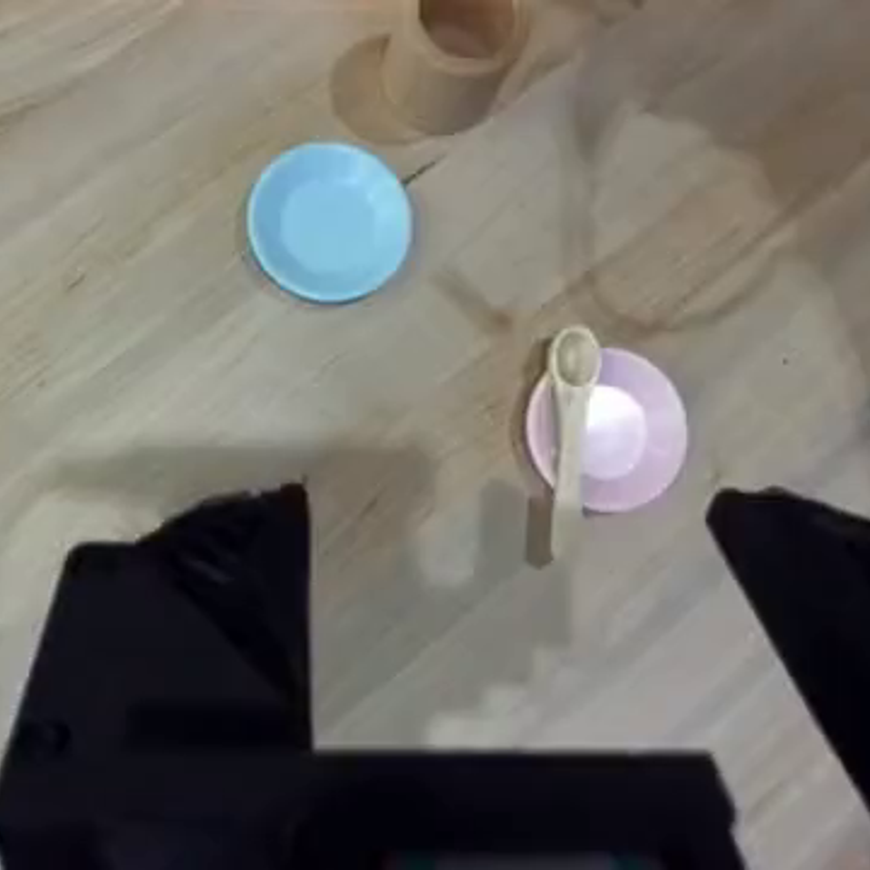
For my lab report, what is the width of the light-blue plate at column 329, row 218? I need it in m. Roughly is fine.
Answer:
0.08 m
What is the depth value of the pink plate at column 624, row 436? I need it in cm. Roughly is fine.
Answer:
43 cm
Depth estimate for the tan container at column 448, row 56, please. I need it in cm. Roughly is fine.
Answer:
39 cm
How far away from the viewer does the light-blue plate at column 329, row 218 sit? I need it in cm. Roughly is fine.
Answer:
43 cm
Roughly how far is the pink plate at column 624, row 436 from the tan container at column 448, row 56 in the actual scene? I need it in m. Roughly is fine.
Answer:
0.19 m
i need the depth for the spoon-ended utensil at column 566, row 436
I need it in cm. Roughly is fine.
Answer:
42 cm
